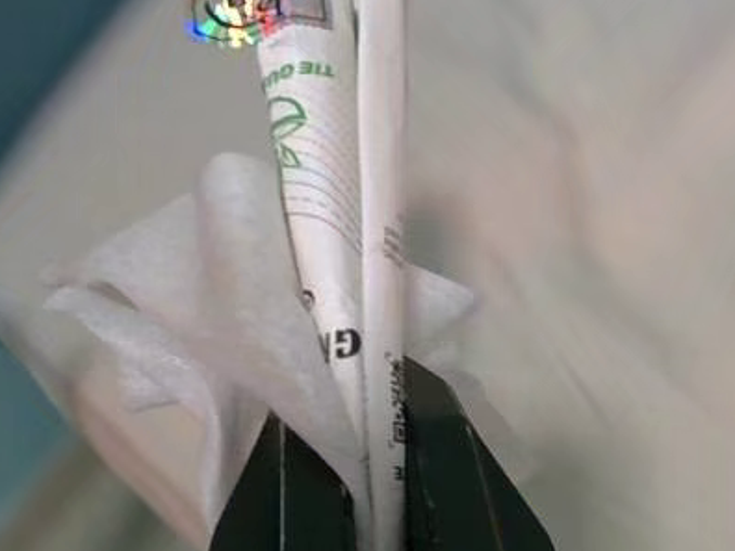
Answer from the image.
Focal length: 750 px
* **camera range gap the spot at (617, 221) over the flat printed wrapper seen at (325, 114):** 18.5 cm
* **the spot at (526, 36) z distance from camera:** 38.1 cm
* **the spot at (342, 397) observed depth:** 8.2 cm
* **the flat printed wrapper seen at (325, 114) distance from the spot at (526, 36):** 30.3 cm
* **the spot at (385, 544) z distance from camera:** 7.9 cm
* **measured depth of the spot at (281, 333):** 8.7 cm
